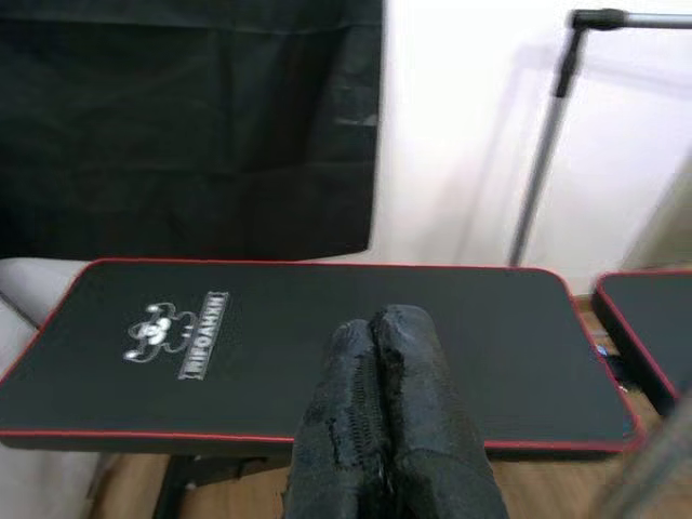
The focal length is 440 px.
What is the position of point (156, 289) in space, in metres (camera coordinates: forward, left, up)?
(0.570, 0.259, -0.040)

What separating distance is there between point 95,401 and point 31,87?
406 mm

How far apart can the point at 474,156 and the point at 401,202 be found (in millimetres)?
161

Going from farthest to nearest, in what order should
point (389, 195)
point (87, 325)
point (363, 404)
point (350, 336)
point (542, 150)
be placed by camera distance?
1. point (389, 195)
2. point (542, 150)
3. point (87, 325)
4. point (350, 336)
5. point (363, 404)

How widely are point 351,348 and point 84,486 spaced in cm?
89.8

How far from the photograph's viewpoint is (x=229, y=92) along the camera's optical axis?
58.7 centimetres

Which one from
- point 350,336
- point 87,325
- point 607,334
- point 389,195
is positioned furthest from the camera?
point 389,195

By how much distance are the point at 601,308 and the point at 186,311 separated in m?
0.577

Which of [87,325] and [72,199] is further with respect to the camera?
[72,199]

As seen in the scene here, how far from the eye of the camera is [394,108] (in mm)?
719

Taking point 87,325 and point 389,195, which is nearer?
point 87,325

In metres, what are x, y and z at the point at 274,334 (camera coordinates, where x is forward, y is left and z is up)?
(0.525, 0.095, -0.091)

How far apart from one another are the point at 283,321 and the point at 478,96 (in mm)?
514

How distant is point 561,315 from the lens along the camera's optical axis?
584mm

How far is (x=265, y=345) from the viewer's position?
511mm

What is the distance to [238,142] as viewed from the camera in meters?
0.629

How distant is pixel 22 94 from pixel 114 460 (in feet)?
2.227

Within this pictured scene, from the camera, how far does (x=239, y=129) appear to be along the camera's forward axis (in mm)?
618

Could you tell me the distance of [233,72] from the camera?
0.574 metres

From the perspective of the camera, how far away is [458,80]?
0.721 meters

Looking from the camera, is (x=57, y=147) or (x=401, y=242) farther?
(x=401, y=242)

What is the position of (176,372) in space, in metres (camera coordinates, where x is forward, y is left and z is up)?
(0.473, 0.193, -0.125)

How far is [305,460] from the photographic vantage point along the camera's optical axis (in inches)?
2.48
